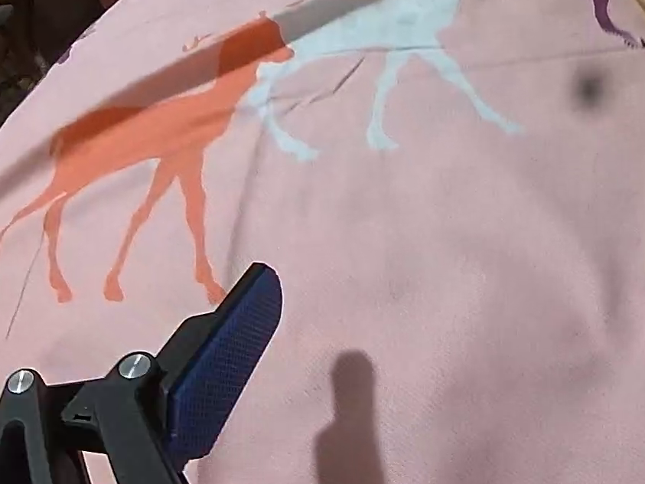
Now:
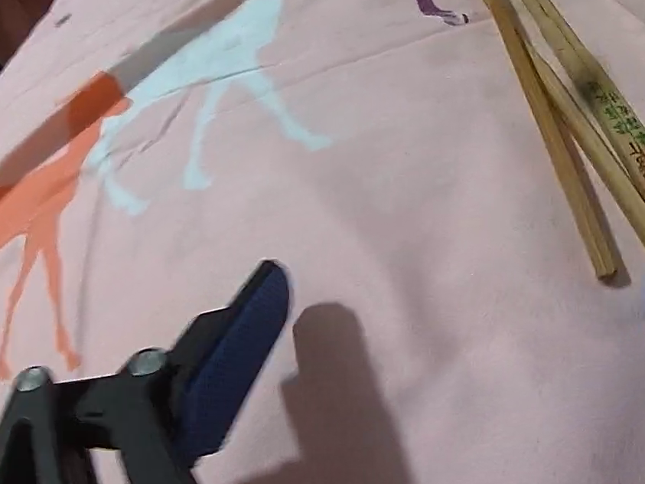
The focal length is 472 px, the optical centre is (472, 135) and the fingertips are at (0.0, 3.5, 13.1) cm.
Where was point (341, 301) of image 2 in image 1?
[537, 279]
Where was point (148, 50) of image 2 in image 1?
[315, 7]
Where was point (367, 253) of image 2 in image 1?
[564, 238]
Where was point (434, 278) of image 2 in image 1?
[625, 268]
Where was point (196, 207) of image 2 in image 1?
[380, 168]
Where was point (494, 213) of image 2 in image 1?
out of view
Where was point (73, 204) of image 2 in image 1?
[224, 139]
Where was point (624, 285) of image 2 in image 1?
out of view
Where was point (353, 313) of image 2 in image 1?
[548, 291]
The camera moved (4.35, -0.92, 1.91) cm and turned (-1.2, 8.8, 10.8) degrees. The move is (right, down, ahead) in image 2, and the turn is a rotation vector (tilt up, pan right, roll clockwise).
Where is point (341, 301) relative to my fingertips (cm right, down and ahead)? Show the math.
In image 1: (537, 279)
Lens distortion: too large to triangulate
Estimated depth ≈ 12.3 cm
Right of the camera ≈ -3.7 cm
Down from the camera ≈ 4.7 cm
Offset = (right, down, depth) − fingertips = (-3.7, 4.7, 12.3) − (0.0, 3.5, 13.1) = (-3.7, 1.2, -0.8) cm
Between the fingers? maybe
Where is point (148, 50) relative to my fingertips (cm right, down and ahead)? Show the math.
In image 1: (315, 7)
Lens distortion: too large to triangulate
Estimated depth ≈ 22.7 cm
Right of the camera ≈ -19.1 cm
Down from the camera ≈ -5.0 cm
Offset = (right, down, depth) − fingertips = (-19.1, -5.0, 22.7) − (0.0, 3.5, 13.1) = (-19.1, -8.5, 9.6) cm
Between the fingers? no
